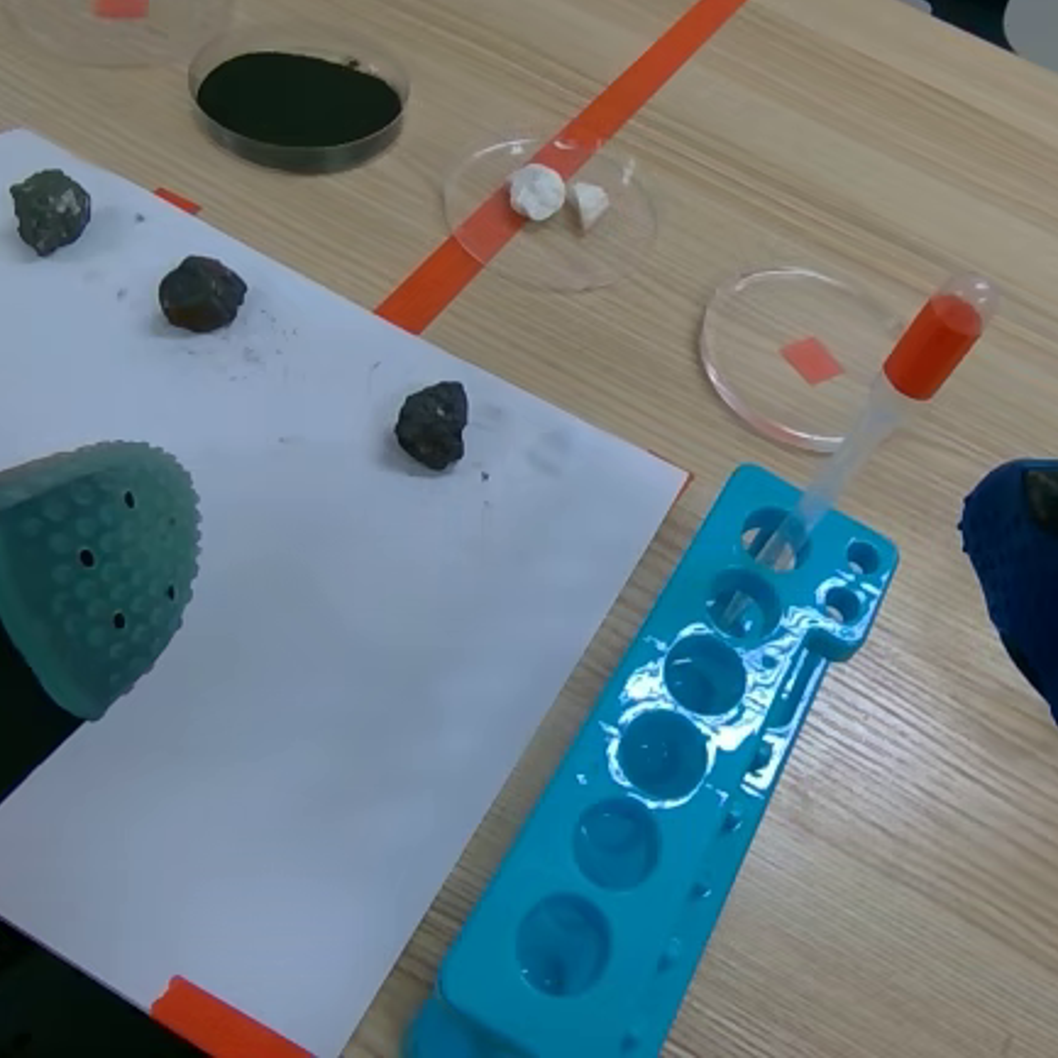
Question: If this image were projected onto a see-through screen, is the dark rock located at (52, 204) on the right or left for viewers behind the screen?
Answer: Right

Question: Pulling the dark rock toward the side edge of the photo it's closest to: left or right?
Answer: Left

